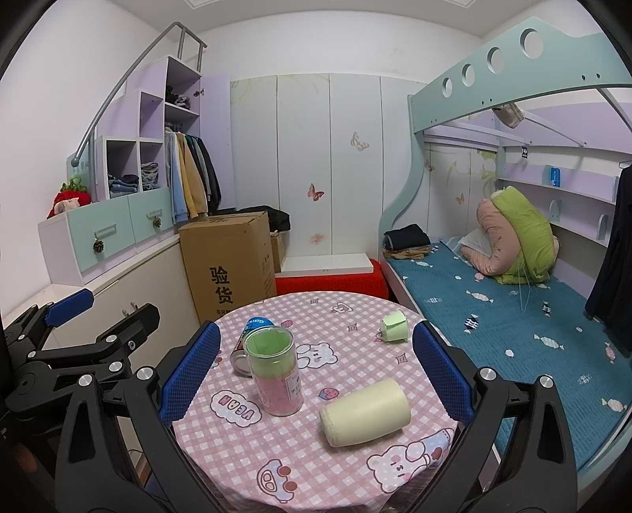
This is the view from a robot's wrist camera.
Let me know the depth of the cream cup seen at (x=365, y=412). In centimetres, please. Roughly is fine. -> Seen from the camera, the cream cup seen at (x=365, y=412) lies at a depth of 25cm.
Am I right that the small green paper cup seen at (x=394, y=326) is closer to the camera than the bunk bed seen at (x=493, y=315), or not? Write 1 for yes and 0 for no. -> 1
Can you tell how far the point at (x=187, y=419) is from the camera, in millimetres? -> Measured from the camera, the point at (x=187, y=419) is 282mm away.
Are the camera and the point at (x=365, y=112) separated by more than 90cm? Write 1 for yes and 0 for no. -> 1
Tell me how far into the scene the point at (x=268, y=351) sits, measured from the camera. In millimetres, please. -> Looking through the camera, the point at (x=268, y=351) is about 325mm away.
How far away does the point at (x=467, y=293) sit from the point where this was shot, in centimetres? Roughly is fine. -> Seen from the camera, the point at (x=467, y=293) lies at a depth of 113cm.
